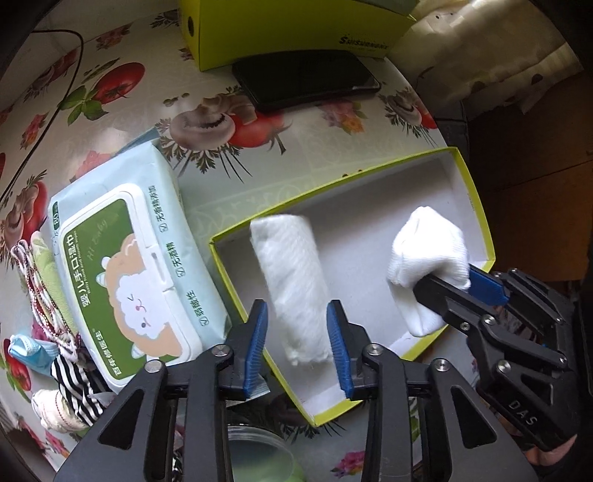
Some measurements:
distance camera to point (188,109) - 160 mm
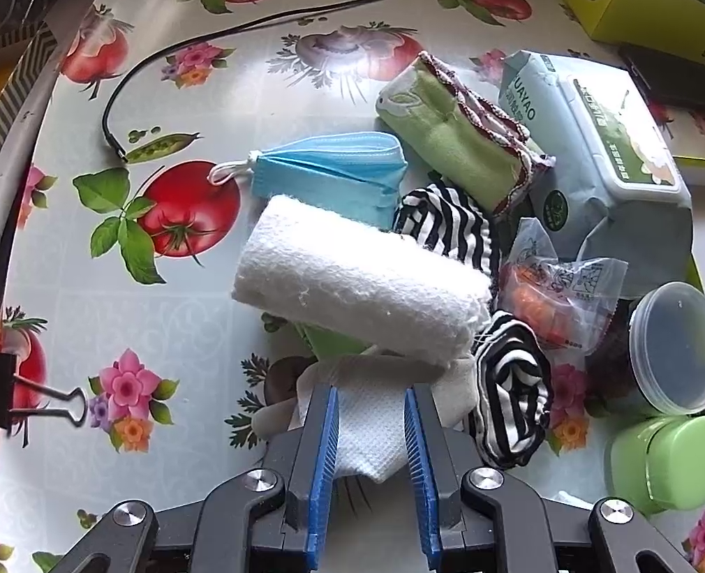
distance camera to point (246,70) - 290 mm
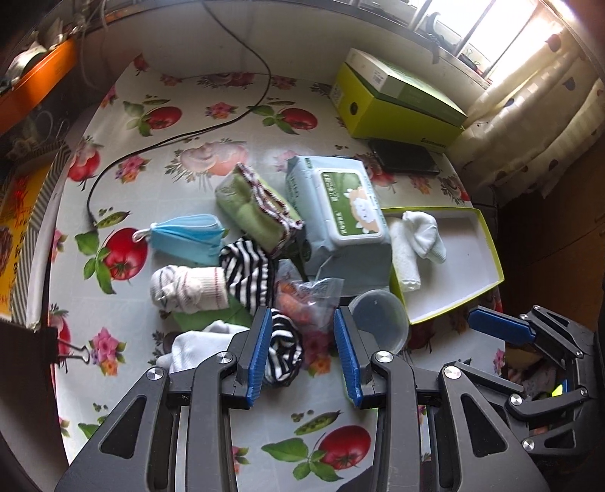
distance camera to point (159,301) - 187 mm
